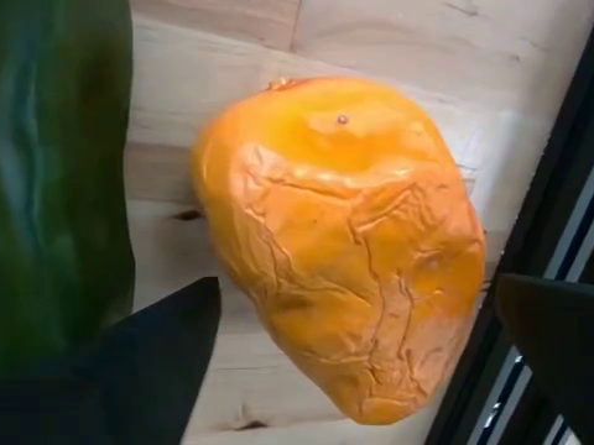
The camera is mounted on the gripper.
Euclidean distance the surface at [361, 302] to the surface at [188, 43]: 7.3 cm
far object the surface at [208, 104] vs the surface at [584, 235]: the surface at [584, 235]
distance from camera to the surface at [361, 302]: 8.0 cm
